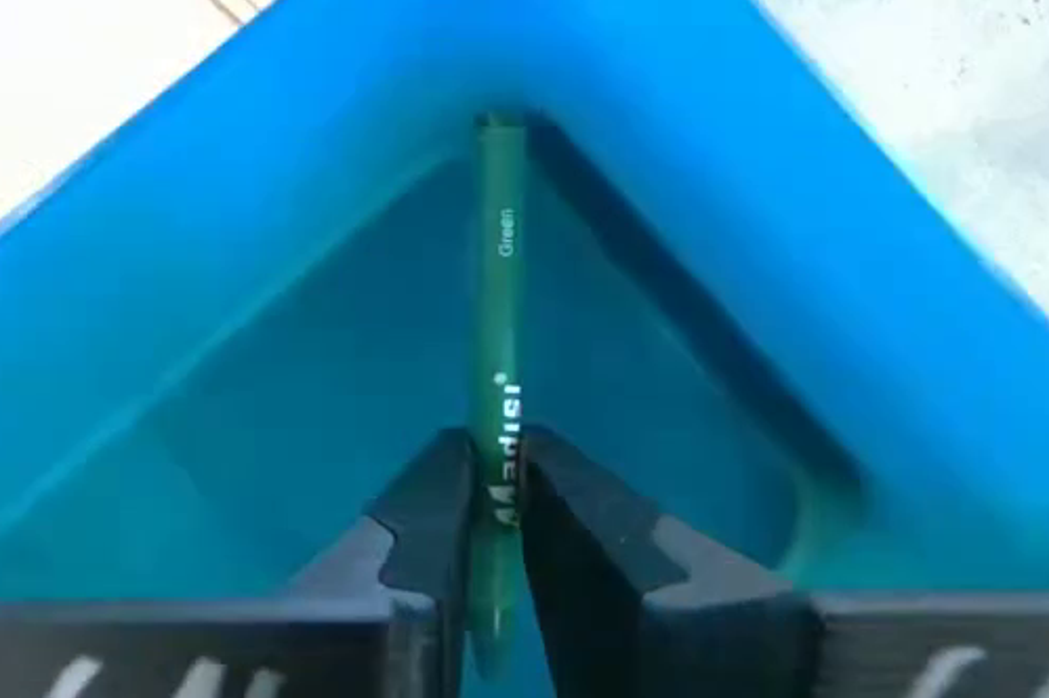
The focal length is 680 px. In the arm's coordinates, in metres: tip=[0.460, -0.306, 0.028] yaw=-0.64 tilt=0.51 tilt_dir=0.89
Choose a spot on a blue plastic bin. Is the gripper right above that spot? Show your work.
Blue plastic bin: pixel (131, 408)
Where the gripper would land: (489, 452)
Gap right in the image ~ -0.065 m
Gap up in the image ~ 0.008 m
Image right, in the arm's axes = (cos(yaw), sin(yaw)) = (cos(-0.64), sin(-0.64)) = (0.802, -0.597)
Image up, in the arm's axes = (-sin(yaw), cos(yaw)) = (0.597, 0.802)
Move = gap right * image right + gap up * image up = -0.065 * (0.802, -0.597) + 0.008 * (0.597, 0.802) = (-0.047, 0.045) m
New position = tip + move = (0.460, -0.306) + (-0.047, 0.045) = (0.413, -0.261) m
Length of the move = sqrt((-0.047)**2 + 0.045**2) = 0.065 m
Lined up (within 0.02 m)? 0.065 >= 0.02, so no
